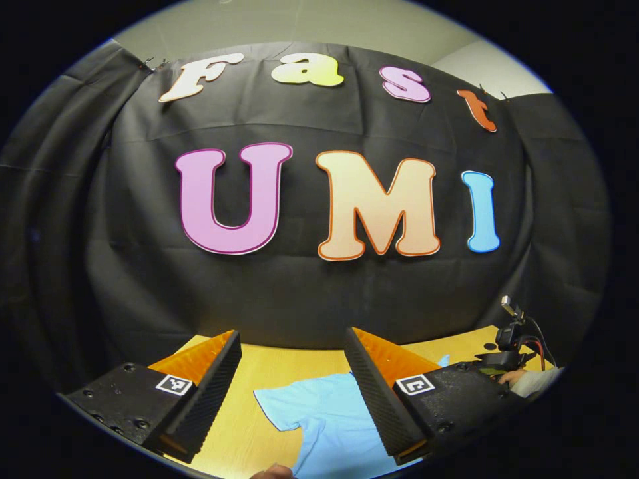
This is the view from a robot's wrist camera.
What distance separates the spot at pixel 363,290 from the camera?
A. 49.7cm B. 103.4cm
A. 49.7cm
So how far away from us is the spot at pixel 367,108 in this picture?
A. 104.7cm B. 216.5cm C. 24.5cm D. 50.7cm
D. 50.7cm
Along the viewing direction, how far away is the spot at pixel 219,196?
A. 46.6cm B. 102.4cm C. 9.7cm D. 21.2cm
A. 46.6cm
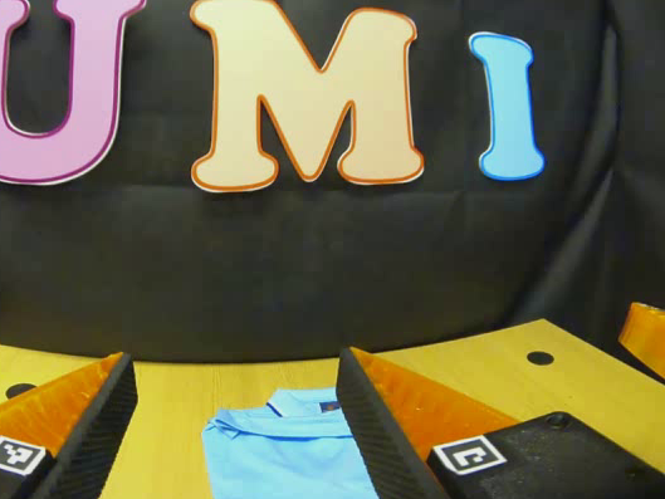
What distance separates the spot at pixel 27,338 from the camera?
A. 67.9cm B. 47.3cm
B. 47.3cm
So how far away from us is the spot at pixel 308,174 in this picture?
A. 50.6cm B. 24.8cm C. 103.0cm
A. 50.6cm
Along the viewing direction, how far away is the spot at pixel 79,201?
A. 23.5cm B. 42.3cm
B. 42.3cm
